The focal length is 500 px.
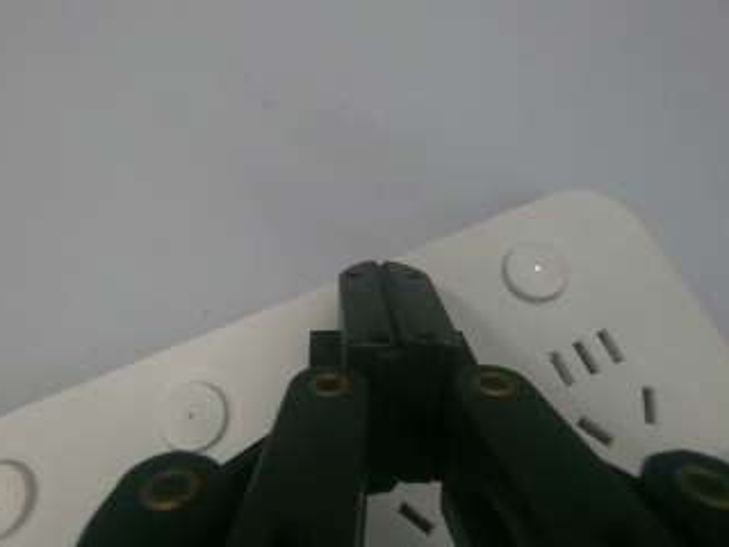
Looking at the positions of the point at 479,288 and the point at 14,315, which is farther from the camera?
the point at 14,315

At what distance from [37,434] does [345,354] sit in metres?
0.07

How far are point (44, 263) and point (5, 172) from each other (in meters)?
0.04

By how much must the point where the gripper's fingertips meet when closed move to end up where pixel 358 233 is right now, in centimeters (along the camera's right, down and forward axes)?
(-0.2, -1.9, 4.1)

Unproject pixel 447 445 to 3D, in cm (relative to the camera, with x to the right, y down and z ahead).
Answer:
(1.2, 2.5, 7.2)

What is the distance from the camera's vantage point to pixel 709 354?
115 mm

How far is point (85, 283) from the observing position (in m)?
0.14

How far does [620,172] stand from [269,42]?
130 mm

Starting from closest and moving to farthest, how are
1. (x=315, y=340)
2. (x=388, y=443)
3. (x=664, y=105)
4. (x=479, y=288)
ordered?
1. (x=388, y=443)
2. (x=315, y=340)
3. (x=479, y=288)
4. (x=664, y=105)

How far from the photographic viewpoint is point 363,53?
179 millimetres

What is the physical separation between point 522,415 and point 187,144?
0.461ft

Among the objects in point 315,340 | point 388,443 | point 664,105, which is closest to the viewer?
point 388,443

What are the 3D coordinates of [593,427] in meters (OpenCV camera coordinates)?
(0.048, 0.032, 0.108)

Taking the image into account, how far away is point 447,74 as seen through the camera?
0.18 m

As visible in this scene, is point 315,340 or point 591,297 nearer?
point 315,340

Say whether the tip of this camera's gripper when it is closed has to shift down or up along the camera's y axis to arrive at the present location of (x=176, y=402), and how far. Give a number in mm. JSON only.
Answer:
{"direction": "down", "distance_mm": 21}

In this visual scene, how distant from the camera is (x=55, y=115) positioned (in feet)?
0.54

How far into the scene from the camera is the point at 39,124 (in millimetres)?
163

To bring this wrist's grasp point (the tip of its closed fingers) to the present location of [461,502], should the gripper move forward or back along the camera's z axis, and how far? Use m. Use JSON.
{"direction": "back", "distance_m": 0.044}

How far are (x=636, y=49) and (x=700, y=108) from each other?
31mm

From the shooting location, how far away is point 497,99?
0.575ft

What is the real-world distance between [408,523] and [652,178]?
0.14 m

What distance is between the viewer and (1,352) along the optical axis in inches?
5.30

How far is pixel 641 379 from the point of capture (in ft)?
0.37

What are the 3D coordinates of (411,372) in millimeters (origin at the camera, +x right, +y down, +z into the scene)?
(7, 14, 72)

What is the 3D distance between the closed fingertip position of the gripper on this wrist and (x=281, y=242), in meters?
0.05

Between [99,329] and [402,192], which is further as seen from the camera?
[402,192]
